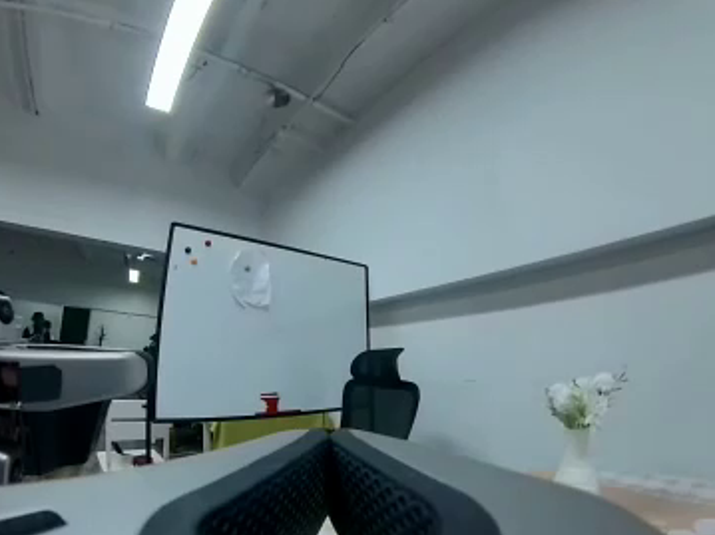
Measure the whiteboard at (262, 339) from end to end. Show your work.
Physical size ≈ 87.8 cm
Edge pixels: (259, 413), (268, 243)
Size in the image = √((268 − 259)² + (413 − 243)²) = 170 px
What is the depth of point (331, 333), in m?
1.715
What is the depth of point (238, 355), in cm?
137.6
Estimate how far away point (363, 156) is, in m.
2.218
